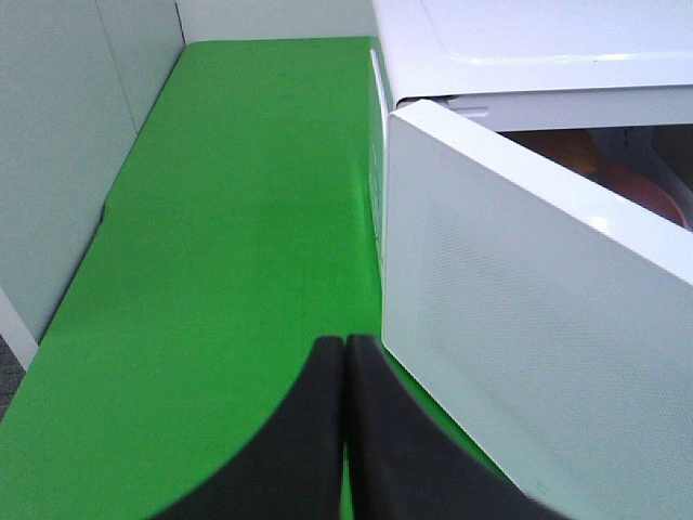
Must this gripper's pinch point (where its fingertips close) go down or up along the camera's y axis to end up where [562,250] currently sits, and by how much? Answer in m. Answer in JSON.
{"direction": "up", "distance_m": 0.024}

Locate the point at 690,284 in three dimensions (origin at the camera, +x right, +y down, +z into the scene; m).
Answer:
(0.145, 0.020, 0.227)

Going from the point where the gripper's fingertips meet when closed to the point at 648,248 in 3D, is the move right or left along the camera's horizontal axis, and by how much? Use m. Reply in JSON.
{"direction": "right", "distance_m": 0.137}

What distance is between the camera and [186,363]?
51.2cm

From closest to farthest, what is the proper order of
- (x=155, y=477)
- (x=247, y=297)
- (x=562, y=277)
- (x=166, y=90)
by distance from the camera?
(x=562, y=277)
(x=155, y=477)
(x=247, y=297)
(x=166, y=90)

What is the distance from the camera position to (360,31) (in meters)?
1.11

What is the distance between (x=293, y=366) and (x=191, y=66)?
72.4 cm

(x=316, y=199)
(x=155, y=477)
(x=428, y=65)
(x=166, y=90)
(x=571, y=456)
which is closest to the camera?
(x=571, y=456)

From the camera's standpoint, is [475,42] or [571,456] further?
[475,42]

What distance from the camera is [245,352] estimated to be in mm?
517

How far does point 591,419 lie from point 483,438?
5.08 inches

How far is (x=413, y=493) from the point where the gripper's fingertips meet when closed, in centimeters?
5.9

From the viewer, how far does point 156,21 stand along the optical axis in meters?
0.94

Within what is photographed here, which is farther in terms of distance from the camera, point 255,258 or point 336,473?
point 255,258

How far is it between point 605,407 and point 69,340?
1.582 feet

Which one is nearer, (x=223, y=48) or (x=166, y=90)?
(x=166, y=90)

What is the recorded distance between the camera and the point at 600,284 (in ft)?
0.87

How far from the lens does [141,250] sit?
0.64m

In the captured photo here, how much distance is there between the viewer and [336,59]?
1.01 m

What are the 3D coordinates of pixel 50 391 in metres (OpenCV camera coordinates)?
(-0.270, 0.142, 0.495)

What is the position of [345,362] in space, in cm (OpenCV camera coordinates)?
(0.0, 2.4, 10.2)

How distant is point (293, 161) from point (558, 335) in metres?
0.52

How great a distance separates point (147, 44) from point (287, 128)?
0.947 feet

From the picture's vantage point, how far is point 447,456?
0.07m

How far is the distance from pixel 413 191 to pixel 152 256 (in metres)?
0.38

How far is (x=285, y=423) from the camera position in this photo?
8.2cm

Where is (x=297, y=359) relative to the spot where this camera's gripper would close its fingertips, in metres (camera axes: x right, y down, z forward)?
(-0.045, 0.085, 0.389)
